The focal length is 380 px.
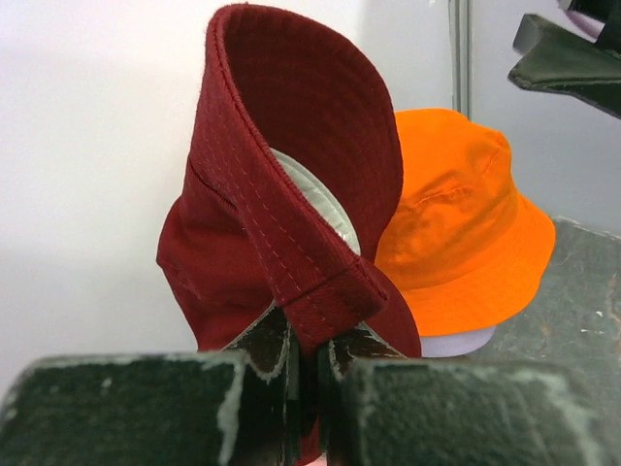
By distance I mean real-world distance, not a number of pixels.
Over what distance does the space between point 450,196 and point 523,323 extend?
1.629ft

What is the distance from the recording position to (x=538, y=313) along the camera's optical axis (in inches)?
26.15

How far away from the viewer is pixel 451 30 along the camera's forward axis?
0.752m

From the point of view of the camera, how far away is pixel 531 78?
0.155 m

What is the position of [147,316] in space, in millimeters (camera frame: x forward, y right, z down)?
(545, -244, 123)

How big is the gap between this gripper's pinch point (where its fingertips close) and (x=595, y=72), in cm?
15.1

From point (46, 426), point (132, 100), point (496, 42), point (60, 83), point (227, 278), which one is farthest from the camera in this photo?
point (496, 42)

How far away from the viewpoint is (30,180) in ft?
1.308

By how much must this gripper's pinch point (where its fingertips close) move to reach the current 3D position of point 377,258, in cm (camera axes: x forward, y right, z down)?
(15.9, 5.2, 0.2)

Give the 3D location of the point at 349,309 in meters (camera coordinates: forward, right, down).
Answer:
(0.082, 0.007, 0.017)

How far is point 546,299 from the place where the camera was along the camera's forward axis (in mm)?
679

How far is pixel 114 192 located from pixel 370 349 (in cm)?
45.9

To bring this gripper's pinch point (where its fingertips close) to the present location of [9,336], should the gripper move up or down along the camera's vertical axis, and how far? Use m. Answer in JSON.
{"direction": "down", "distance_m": 0.105}

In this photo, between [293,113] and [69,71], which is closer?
[293,113]

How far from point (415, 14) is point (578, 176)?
46.5cm

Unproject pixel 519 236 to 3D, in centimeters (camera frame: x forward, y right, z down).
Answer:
(33.0, 17.8, 0.4)

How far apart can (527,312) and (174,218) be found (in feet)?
2.279

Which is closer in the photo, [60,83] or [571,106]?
[60,83]

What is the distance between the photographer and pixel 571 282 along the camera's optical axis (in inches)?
27.20

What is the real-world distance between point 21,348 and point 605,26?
628 millimetres

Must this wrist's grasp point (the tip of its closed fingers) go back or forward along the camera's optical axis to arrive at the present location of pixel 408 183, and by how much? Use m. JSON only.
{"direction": "forward", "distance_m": 0.129}

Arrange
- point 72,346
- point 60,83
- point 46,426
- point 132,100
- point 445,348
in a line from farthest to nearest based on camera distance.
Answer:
1. point 72,346
2. point 132,100
3. point 60,83
4. point 445,348
5. point 46,426

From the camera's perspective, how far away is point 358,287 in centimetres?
7.9

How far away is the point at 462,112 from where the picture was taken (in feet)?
2.822

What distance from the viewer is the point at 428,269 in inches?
12.08

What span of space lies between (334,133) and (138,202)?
1.294ft

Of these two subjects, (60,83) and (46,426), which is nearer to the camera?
(46,426)
